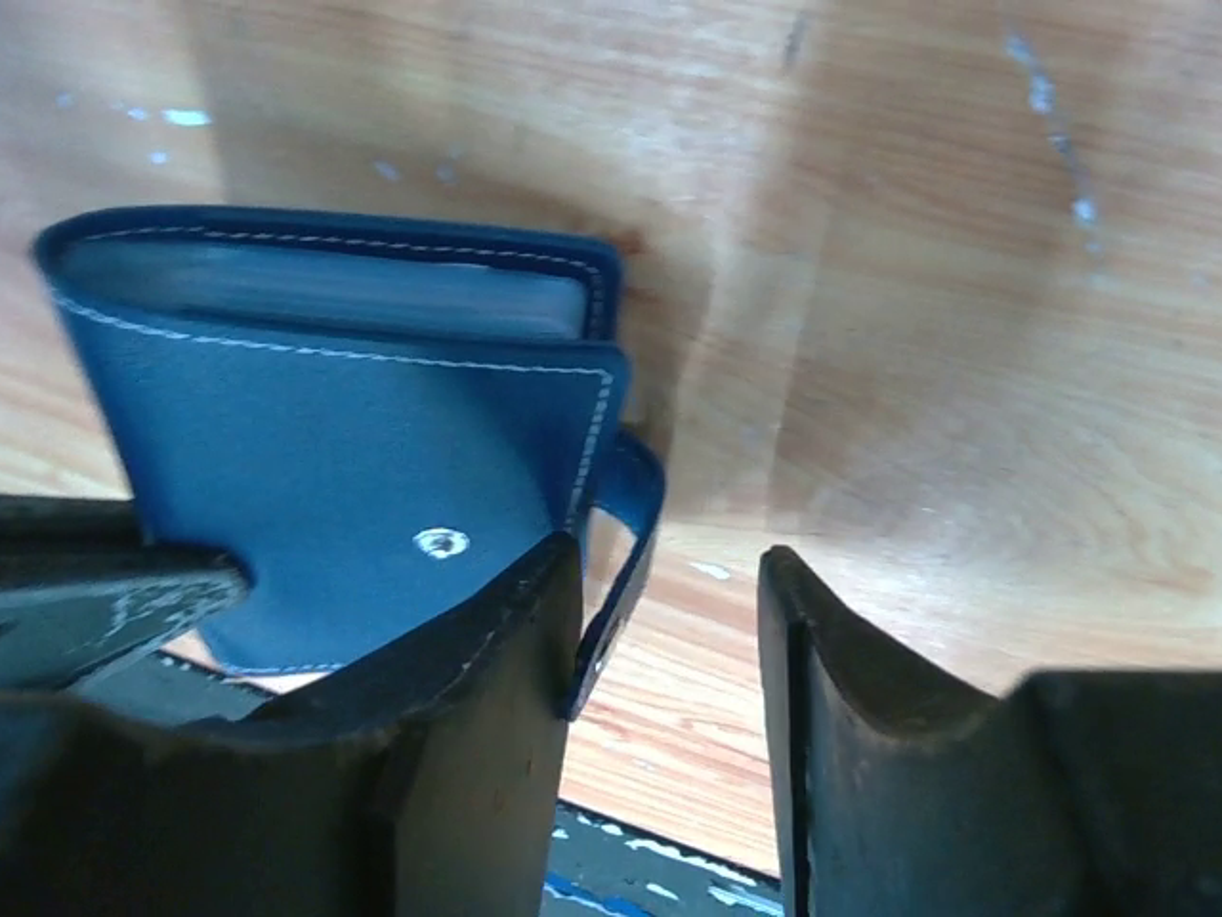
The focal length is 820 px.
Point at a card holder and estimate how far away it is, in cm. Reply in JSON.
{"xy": [356, 371], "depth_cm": 11.2}
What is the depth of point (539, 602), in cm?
11.4
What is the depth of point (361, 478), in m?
0.131
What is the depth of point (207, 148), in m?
0.140
